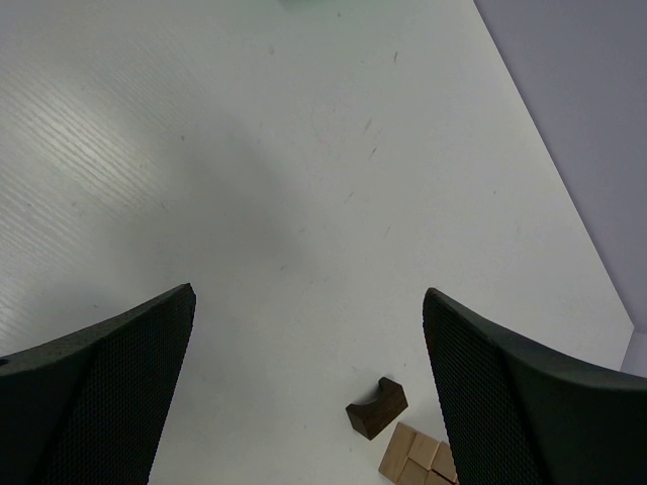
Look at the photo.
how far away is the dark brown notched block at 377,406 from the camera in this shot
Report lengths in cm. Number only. 41.1
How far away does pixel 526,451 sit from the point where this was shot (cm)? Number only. 7.2
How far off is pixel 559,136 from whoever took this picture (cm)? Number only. 58.8
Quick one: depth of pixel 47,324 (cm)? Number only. 27.0
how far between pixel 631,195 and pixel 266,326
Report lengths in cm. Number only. 60.2
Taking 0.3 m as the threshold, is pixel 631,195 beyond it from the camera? Yes.
